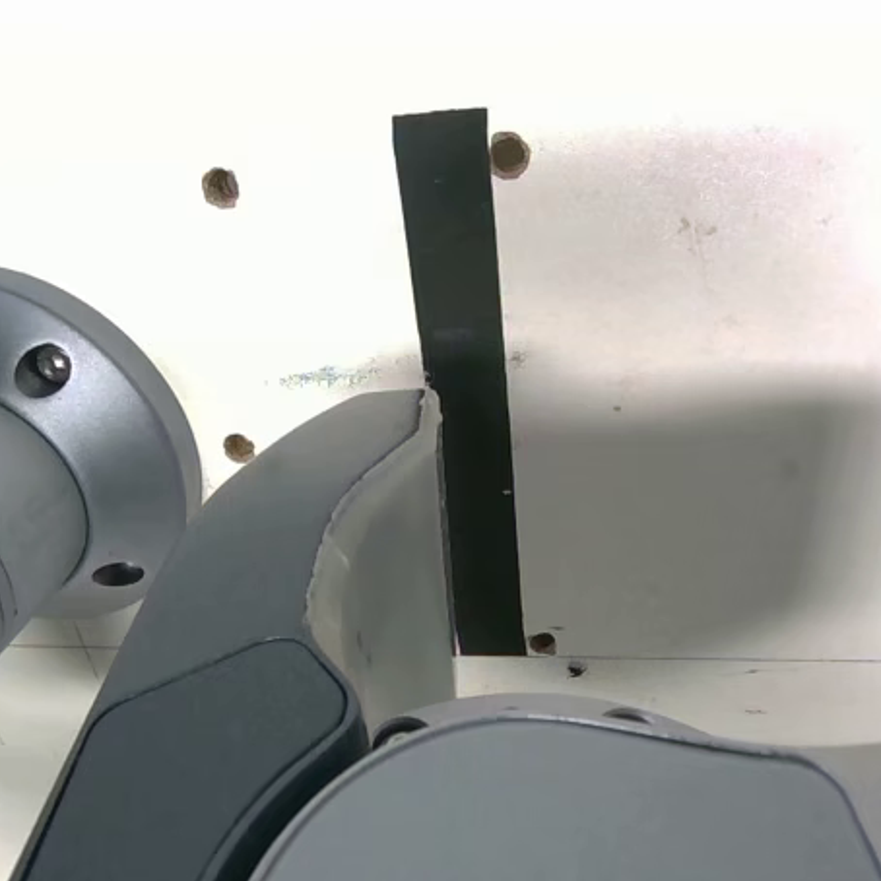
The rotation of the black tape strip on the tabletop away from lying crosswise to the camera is 84°.
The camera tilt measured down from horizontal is 61°.
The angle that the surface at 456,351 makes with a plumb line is 90°.
